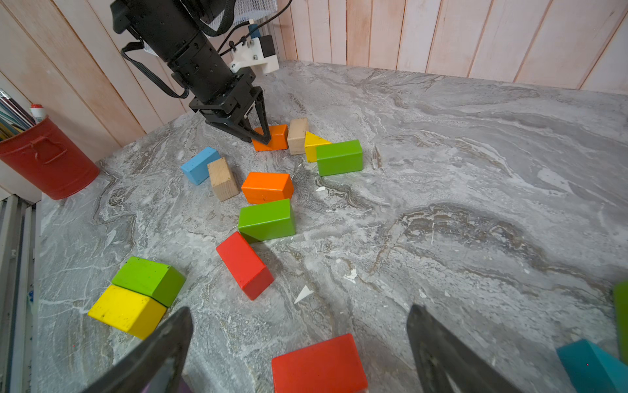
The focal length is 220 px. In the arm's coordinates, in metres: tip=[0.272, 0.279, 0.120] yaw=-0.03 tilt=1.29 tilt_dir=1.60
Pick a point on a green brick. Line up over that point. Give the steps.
Green brick: pixel (147, 277)
Spot straight below the gripper: (325, 364)
Offset right in the image: about -0.174 m
Offset up in the image: about 0.072 m
Image right, in the arm's axes = (cos(yaw), sin(yaw)) = (cos(-0.03), sin(-0.03)) = (1.000, -0.030)
Image up, in the arm's axes = (-sin(yaw), cos(yaw)) = (0.030, 1.000)
Move = offset right * image right + offset up * image up = -0.174 * (1.000, -0.030) + 0.072 * (0.030, 1.000) = (-0.172, 0.077) m
New position = tip + move = (0.272, 0.279) + (-0.172, 0.077) = (0.100, 0.356) m
Length of the move = sqrt((-0.172)^2 + 0.077^2) = 0.188 m
Lined up before moving (within 0.02 m)? 0.188 >= 0.02, so no
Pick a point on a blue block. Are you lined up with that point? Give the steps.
Blue block: pixel (195, 168)
Spot straight below the gripper: (325, 364)
Offset right in the image: about -0.186 m
Offset up in the image: about 0.240 m
Image right, in the arm's axes = (cos(yaw), sin(yaw)) = (cos(-0.03), sin(-0.03)) = (1.000, -0.030)
Image up, in the arm's axes = (-sin(yaw), cos(yaw)) = (0.030, 1.000)
Move = offset right * image right + offset up * image up = -0.186 * (1.000, -0.030) + 0.240 * (0.030, 1.000) = (-0.179, 0.246) m
New position = tip + move = (0.272, 0.279) + (-0.179, 0.246) = (0.093, 0.525) m
Length of the move = sqrt((-0.179)^2 + 0.246^2) = 0.304 m
Lined up (within 0.02 m)? 0.304 >= 0.02, so no
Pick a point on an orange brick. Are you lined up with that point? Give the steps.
Orange brick: pixel (265, 187)
Spot straight below the gripper: (325, 364)
Offset right in the image: about -0.063 m
Offset up in the image: about 0.171 m
Image right, in the arm's axes = (cos(yaw), sin(yaw)) = (cos(-0.03), sin(-0.03)) = (1.000, -0.030)
Image up, in the arm's axes = (-sin(yaw), cos(yaw)) = (0.030, 1.000)
Move = offset right * image right + offset up * image up = -0.063 * (1.000, -0.030) + 0.171 * (0.030, 1.000) = (-0.058, 0.173) m
New position = tip + move = (0.272, 0.279) + (-0.058, 0.173) = (0.214, 0.452) m
Length of the move = sqrt((-0.058)^2 + 0.173^2) = 0.182 m
Lined up (within 0.02 m)? 0.182 >= 0.02, so no
